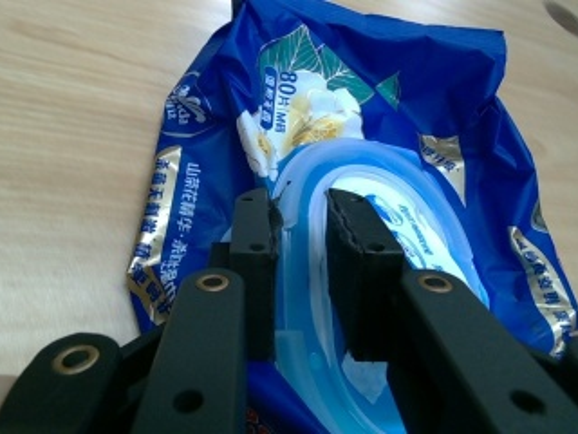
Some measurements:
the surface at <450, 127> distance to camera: 6.7 in.
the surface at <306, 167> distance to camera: 4.7 in.
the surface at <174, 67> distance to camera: 5.8 in.
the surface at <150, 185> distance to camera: 4.4 in.
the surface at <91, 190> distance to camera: 4.4 in.
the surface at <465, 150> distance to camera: 6.7 in.
